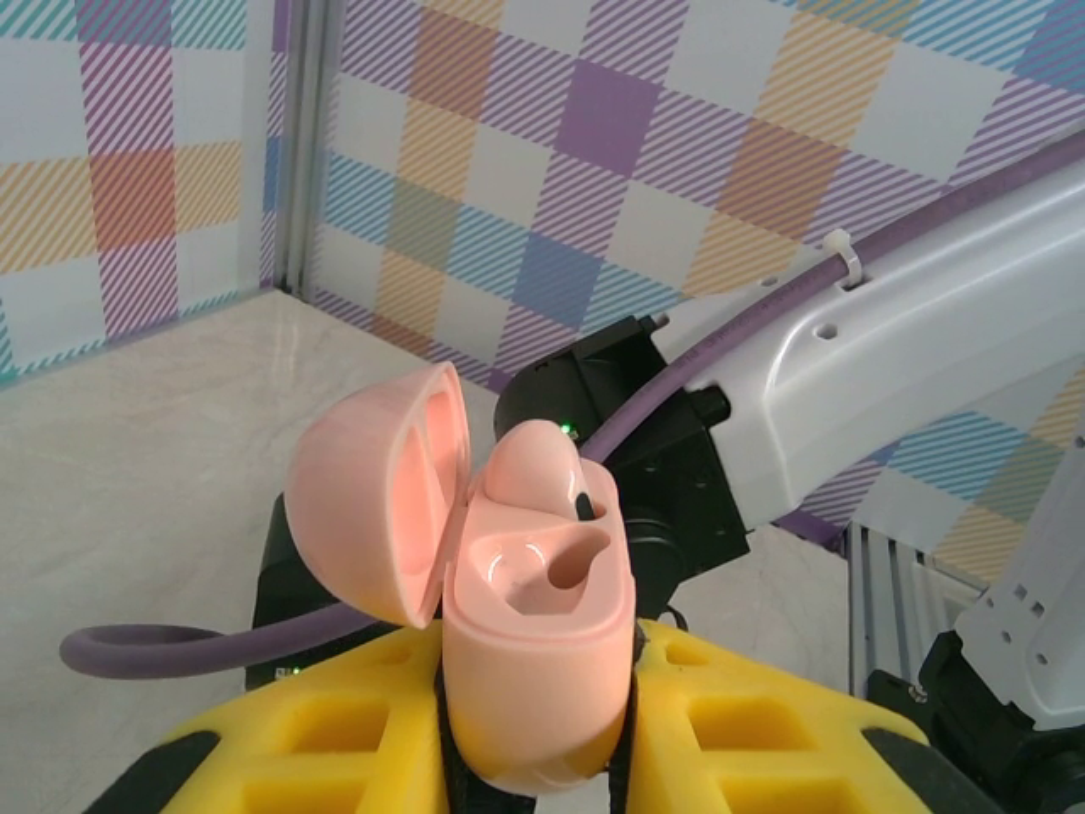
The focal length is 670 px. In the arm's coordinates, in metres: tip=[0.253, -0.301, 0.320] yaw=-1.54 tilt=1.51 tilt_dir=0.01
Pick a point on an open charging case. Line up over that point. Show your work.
Open charging case: at (534, 652)
Spot straight below the gripper: (538, 661)
Error right in the image ≈ -0.007 m
Error up in the image ≈ -0.020 m
Image right, in the arm's axes = (cos(yaw), sin(yaw)) = (cos(-1.54), sin(-1.54)) = (0.031, -1.000)
Image up, in the arm's axes = (-sin(yaw), cos(yaw)) = (1.000, 0.031)
Move = error right * image right + error up * image up = -0.007 * (0.031, -1.000) + (-0.020) * (1.000, 0.031) = (-0.020, 0.006) m
Goal = tip + move = (0.253, -0.301) + (-0.020, 0.006) = (0.233, -0.295) m
Distance to move = sqrt((-0.020)^2 + 0.006^2) = 0.021 m
Lined up already (within 0.02 m)? 0.021 >= 0.02, so no
